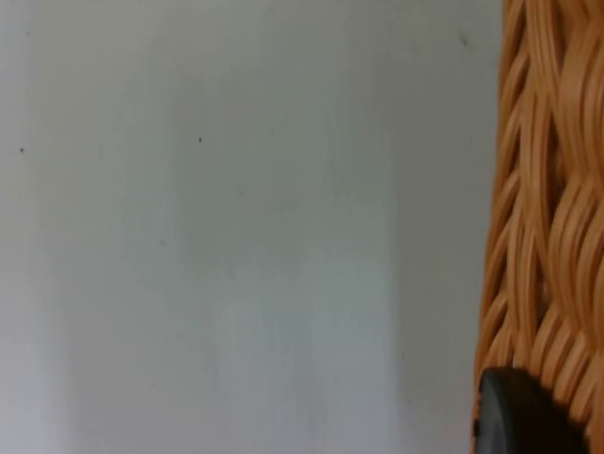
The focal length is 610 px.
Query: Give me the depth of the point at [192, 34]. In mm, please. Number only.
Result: 208
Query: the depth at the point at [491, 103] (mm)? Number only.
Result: 262
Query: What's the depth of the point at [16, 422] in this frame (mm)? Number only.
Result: 193
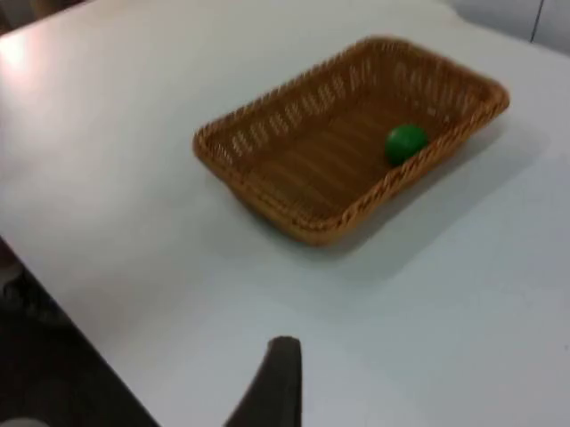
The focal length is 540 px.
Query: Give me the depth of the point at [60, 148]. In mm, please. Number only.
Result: 641
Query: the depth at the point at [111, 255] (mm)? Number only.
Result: 519
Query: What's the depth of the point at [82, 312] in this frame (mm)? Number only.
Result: 476
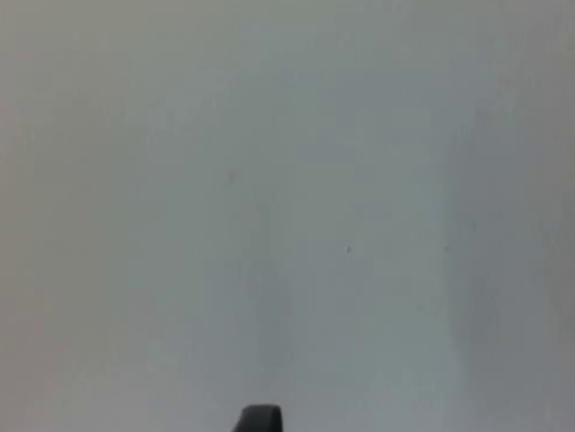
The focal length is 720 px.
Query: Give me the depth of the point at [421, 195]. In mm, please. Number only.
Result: 403
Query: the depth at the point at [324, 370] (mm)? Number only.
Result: 366
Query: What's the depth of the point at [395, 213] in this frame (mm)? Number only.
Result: 399
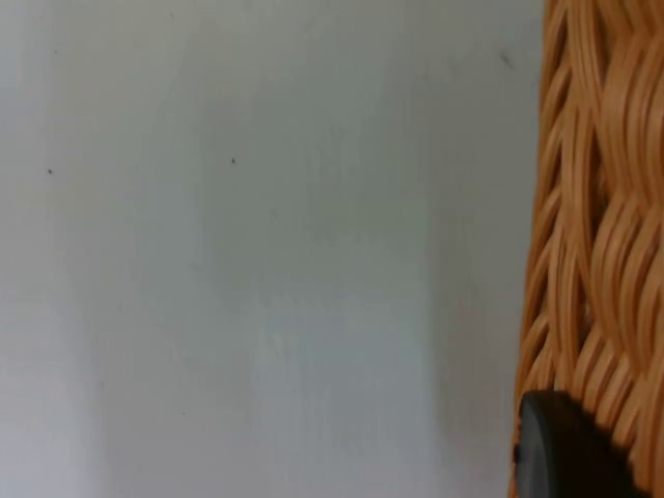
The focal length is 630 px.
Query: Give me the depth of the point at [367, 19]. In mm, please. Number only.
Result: 227
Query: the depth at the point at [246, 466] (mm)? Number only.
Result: 222
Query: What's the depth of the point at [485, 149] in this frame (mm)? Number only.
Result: 253
